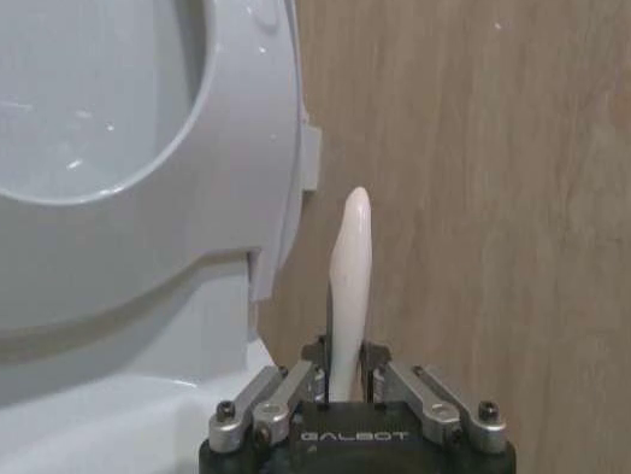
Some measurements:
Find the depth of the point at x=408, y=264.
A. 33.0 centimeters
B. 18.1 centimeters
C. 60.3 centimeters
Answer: C.
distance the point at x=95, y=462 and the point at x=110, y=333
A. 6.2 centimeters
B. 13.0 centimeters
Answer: A.
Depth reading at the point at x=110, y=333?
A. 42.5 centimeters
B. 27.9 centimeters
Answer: B.
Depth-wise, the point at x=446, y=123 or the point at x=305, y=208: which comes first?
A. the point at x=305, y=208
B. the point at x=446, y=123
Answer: B.
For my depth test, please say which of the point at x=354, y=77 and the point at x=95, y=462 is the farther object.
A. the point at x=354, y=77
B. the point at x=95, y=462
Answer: A.
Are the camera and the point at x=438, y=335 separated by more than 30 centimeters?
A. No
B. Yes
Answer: B.
